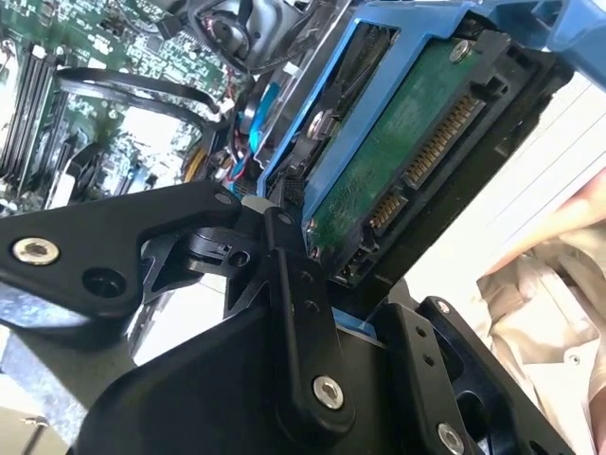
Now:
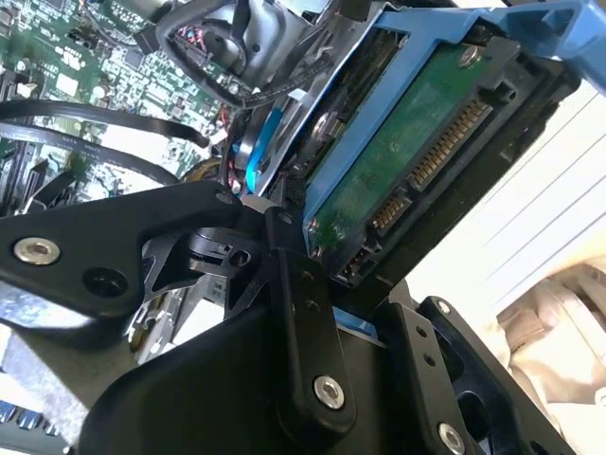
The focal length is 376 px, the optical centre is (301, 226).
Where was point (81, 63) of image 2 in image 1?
[110, 48]
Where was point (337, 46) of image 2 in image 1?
[322, 28]
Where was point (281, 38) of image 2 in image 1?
[279, 26]
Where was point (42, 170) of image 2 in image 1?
[72, 142]
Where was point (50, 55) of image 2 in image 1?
[84, 42]
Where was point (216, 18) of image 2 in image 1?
[224, 9]
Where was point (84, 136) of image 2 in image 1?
[110, 113]
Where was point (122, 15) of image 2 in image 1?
[145, 7]
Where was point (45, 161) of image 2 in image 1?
[76, 135]
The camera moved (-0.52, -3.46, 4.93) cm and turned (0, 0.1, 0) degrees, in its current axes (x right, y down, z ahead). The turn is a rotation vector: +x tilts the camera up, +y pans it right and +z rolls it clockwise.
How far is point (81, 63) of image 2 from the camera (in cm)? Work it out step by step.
Match in image 1: (110, 48)
Lens distortion: small
With the camera's turn undone = (110, 48) rotated by (0, -0.1, 0) degrees = (109, 48)
Disparity in x = 109 - 81 = 28 px
Pixels from centre = 109 - 301 = -192 px
Depth = (focal length * move right - pixels from centre * move ahead) / disparity = (376 * (-0.52) - (-192) * 4.93) / 28 = (-195.52 - (-946.56)) / 28 = 751.04 / 28 = 26.8 cm
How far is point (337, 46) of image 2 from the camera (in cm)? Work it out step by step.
Match in image 1: (322, 28)
Lens distortion: small
With the camera's turn undone = (322, 28) rotated by (0, -0.1, 0) degrees = (321, 28)
Disparity in y = 28 - 46 = -18 px
Pixels from centre = 28 - 226 = -198 px
Depth = (focal length * move down - pixels from centre * move ahead) / disparity = (376 * (-3.46) - (-198) * 4.93) / (-18) = (-1300.96 - (-976.14)) / (-18) = -324.82 / (-18) = 18.0 cm
